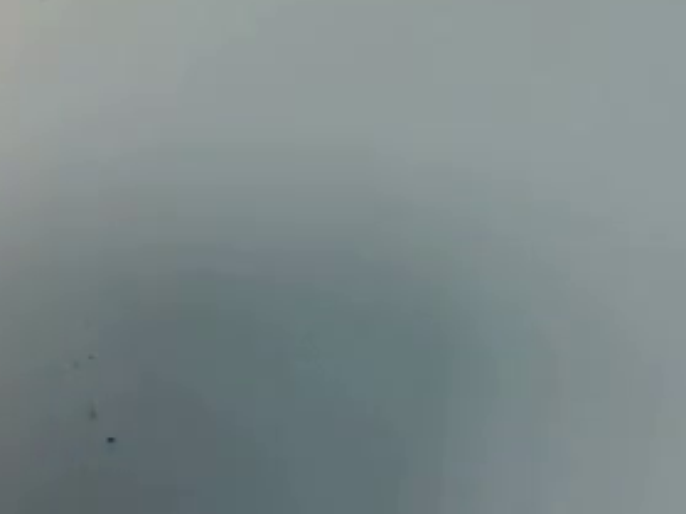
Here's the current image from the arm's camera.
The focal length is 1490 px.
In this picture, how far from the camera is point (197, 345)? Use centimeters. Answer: I'd estimate 53 centimetres.
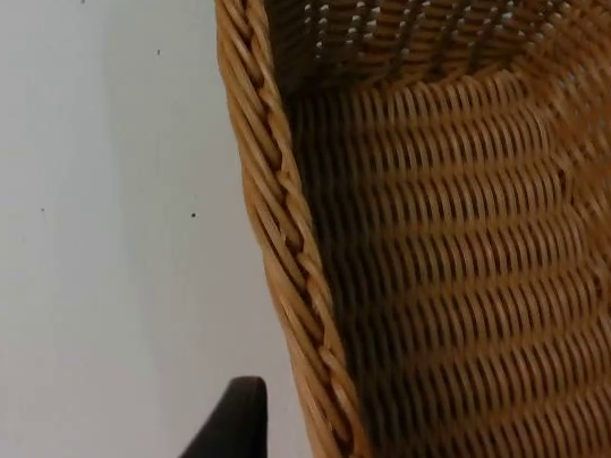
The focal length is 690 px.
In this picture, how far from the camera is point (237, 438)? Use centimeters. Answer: I'd estimate 9 centimetres.
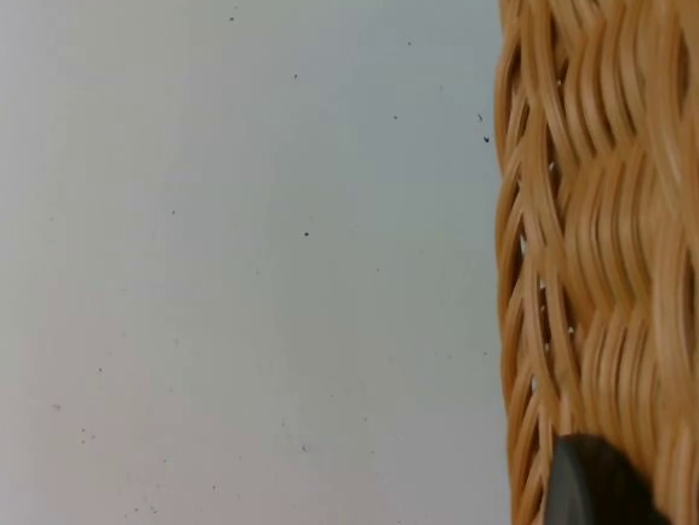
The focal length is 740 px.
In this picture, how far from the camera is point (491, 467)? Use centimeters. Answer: I'd estimate 30 centimetres.
